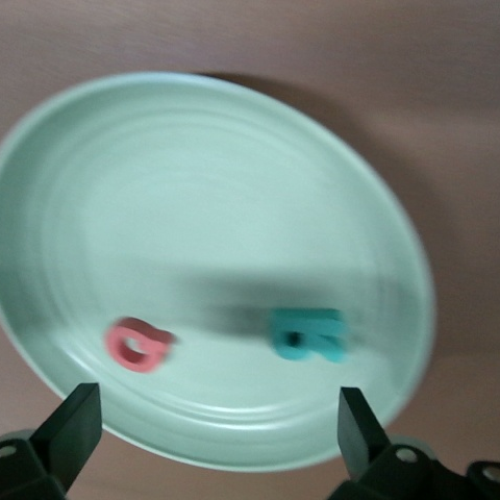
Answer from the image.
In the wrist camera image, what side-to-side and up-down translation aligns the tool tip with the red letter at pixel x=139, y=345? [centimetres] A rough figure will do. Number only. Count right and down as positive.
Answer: [-5, -1]
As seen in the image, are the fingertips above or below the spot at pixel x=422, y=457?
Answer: Above.
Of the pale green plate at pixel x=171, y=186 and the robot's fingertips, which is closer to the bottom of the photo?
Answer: The robot's fingertips.
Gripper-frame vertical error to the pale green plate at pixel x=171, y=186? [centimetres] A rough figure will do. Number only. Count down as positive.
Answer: -9
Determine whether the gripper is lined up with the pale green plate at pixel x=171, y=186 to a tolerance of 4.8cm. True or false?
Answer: False.
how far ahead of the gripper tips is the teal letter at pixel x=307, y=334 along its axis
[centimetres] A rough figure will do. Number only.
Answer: 2
